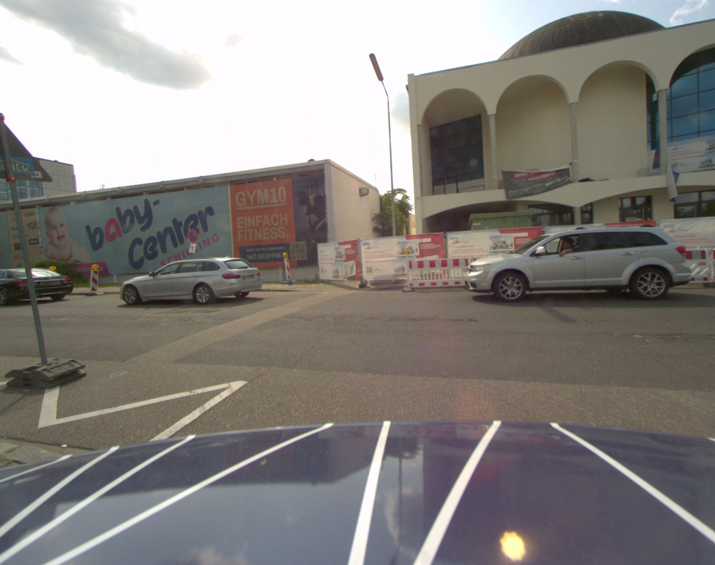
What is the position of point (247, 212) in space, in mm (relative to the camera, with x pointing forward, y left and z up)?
(23373, 7576, 4933)

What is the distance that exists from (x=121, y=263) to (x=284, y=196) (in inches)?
601

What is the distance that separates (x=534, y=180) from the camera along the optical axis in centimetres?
1714

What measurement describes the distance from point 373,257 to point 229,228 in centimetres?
1483

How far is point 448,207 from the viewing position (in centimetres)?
1870

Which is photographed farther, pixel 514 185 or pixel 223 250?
pixel 223 250

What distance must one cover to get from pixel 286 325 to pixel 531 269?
18.6 feet

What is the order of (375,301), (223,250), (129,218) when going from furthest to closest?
1. (129,218)
2. (223,250)
3. (375,301)

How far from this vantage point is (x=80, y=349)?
684 cm

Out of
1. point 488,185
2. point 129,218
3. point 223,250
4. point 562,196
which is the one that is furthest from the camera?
point 129,218

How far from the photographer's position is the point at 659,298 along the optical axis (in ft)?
21.0

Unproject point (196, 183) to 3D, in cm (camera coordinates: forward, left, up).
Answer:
(2418, 1144, 716)

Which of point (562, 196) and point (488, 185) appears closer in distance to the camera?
point (562, 196)

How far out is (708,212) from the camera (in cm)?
1543

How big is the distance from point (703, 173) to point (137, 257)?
37.5m

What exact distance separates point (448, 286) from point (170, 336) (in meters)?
7.88

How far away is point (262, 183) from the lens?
23182 millimetres

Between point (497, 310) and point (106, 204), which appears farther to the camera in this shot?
point (106, 204)

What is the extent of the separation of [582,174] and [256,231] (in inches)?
833

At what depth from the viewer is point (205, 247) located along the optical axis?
24824mm

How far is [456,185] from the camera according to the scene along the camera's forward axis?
2400cm

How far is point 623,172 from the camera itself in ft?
55.2

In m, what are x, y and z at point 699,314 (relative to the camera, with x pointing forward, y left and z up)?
(5.74, -6.61, -0.64)
